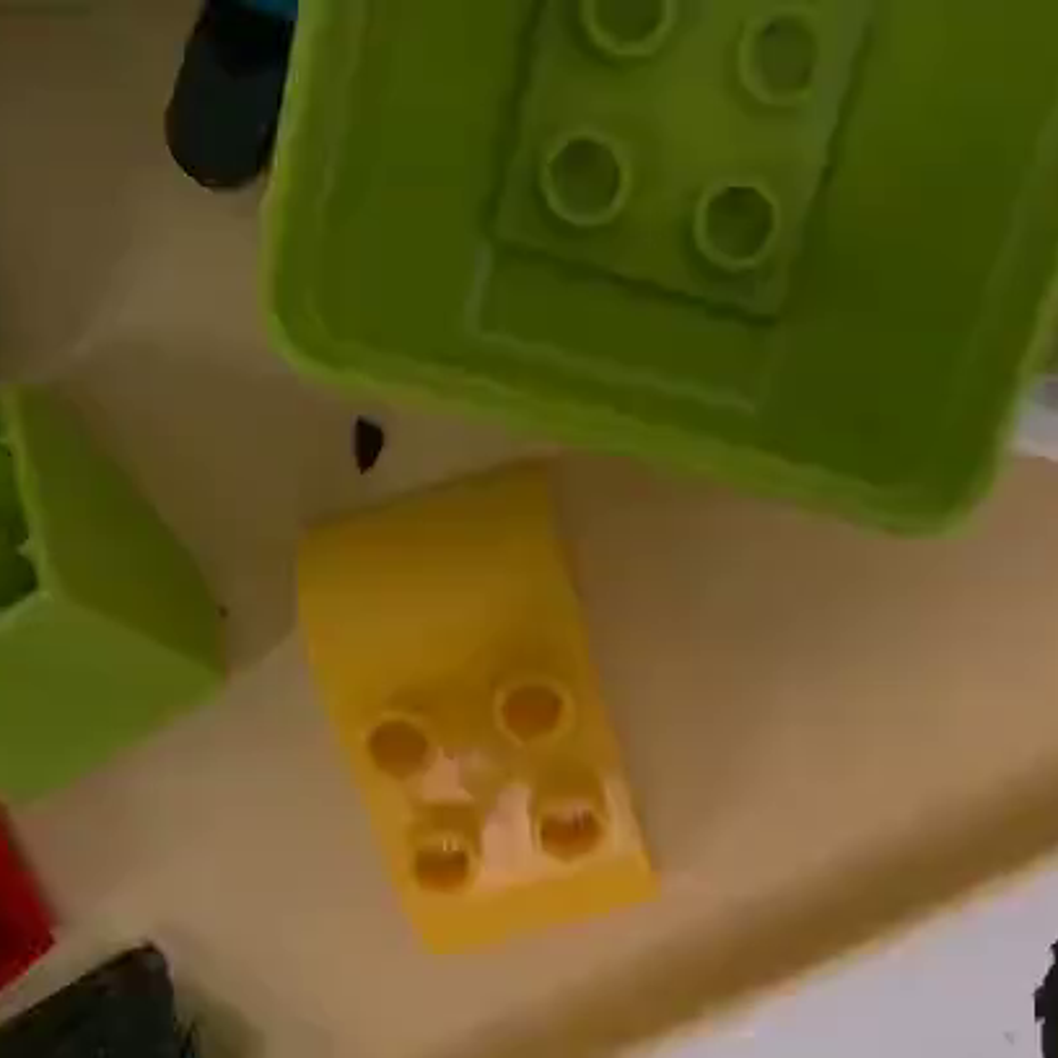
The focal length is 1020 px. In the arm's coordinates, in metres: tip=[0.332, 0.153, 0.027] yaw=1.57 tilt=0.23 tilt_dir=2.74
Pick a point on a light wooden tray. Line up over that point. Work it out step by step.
Light wooden tray: at (877, 704)
Where the gripper would land: (591, 841)
Offset right in the image ~ 0.043 m
Offset up in the image ~ 0.010 m
Image right, in the arm's axes = (cos(yaw), sin(yaw)) = (cos(1.57), sin(1.57)) = (0.001, 1.000)
Image up, in the arm's axes = (-sin(yaw), cos(yaw)) = (-1.000, 0.001)
Move = offset right * image right + offset up * image up = 0.043 * (0.001, 1.000) + 0.010 * (-1.000, 0.001) = (-0.010, 0.043) m
New position = tip + move = (0.332, 0.153) + (-0.010, 0.043) = (0.322, 0.196) m
Distance to move = sqrt((-0.010)**2 + 0.043**2) = 0.044 m
Lined up to begin with (within 0.02 m)? 0.044 >= 0.02, so no
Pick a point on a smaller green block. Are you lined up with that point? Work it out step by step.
Smaller green block: at (58, 584)
Where the gripper would land: (591, 841)
Offset right in the image ~ -0.054 m
Offset up in the image ~ 0.037 m
Image right, in the arm's axes = (cos(yaw), sin(yaw)) = (cos(1.57), sin(1.57)) = (0.001, 1.000)
Image up, in the arm's axes = (-sin(yaw), cos(yaw)) = (-1.000, 0.001)
Move = offset right * image right + offset up * image up = -0.054 * (0.001, 1.000) + 0.037 * (-1.000, 0.001) = (-0.037, -0.054) m
New position = tip + move = (0.332, 0.153) + (-0.037, -0.054) = (0.295, 0.099) m
Distance to move = sqrt((-0.037)**2 + (-0.054)**2) = 0.065 m
Lined up (within 0.02 m)? 0.065 >= 0.02, so no
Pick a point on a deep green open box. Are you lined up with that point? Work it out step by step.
Deep green open box: at (719, 234)
Where the gripper would land: (591, 841)
Offset right in the image ~ 0.014 m
Offset up in the image ~ 0.071 m
Image right, in the arm's axes = (cos(yaw), sin(yaw)) = (cos(1.57), sin(1.57)) = (0.001, 1.000)
Image up, in the arm's axes = (-sin(yaw), cos(yaw)) = (-1.000, 0.001)
Move = offset right * image right + offset up * image up = 0.014 * (0.001, 1.000) + 0.071 * (-1.000, 0.001) = (-0.071, 0.014) m
New position = tip + move = (0.332, 0.153) + (-0.071, 0.014) = (0.261, 0.167) m
Distance to move = sqrt((-0.071)**2 + 0.014**2) = 0.072 m
Lined up (within 0.02 m)? 0.072 >= 0.02, so no
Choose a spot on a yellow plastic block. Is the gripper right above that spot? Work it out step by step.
Yellow plastic block: at (483, 714)
Where the gripper would land: (591, 841)
Offset right in the image ~ -0.013 m
Offset up in the image ~ 0.017 m
Image right, in the arm's axes = (cos(yaw), sin(yaw)) = (cos(1.57), sin(1.57)) = (0.001, 1.000)
Image up, in the arm's axes = (-sin(yaw), cos(yaw)) = (-1.000, 0.001)
Move = offset right * image right + offset up * image up = -0.013 * (0.001, 1.000) + 0.017 * (-1.000, 0.001) = (-0.017, -0.013) m
New position = tip + move = (0.332, 0.153) + (-0.017, -0.013) = (0.315, 0.140) m
Distance to move = sqrt((-0.017)**2 + (-0.013)**2) = 0.021 m
Lined up (within 0.02 m)? 0.021 >= 0.02, so no
